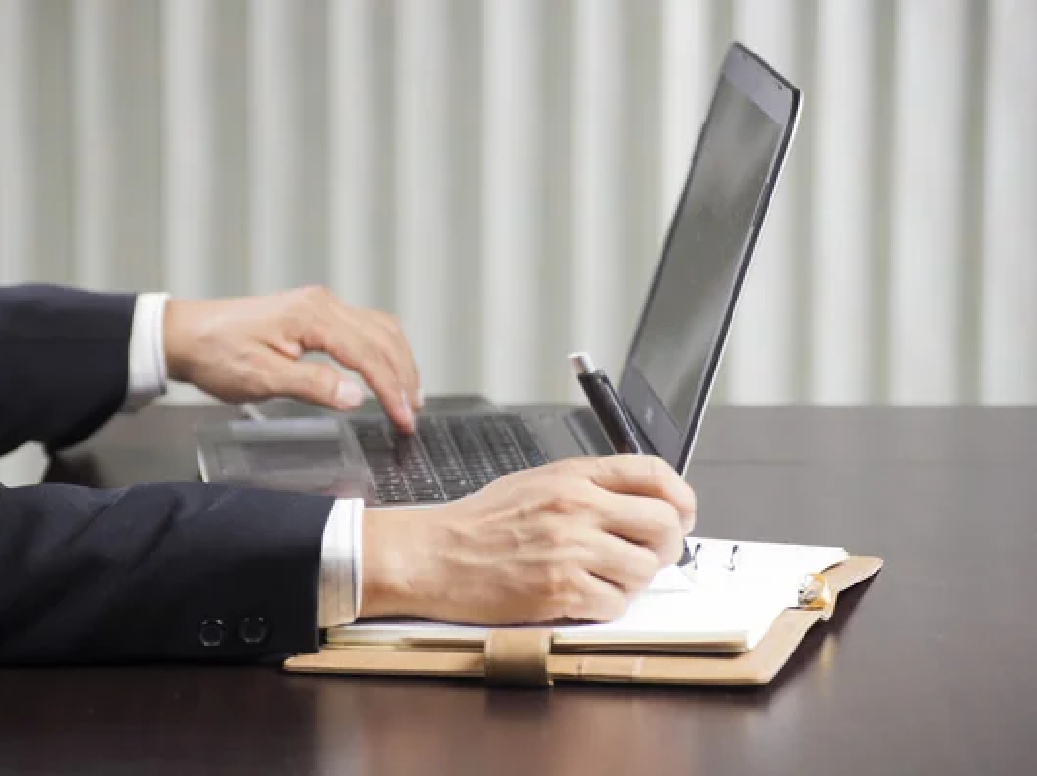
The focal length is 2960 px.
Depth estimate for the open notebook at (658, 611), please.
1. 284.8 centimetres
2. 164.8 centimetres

2. 164.8 centimetres

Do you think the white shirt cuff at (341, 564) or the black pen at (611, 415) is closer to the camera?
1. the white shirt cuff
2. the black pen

1. the white shirt cuff

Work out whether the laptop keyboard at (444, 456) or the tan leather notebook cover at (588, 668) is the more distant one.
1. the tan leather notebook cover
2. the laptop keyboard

2. the laptop keyboard

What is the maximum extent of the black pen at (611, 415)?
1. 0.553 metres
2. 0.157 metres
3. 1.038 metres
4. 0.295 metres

2. 0.157 metres

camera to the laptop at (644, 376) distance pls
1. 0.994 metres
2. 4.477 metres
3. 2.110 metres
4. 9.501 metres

3. 2.110 metres

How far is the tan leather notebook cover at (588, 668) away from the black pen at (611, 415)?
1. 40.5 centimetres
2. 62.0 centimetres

1. 40.5 centimetres

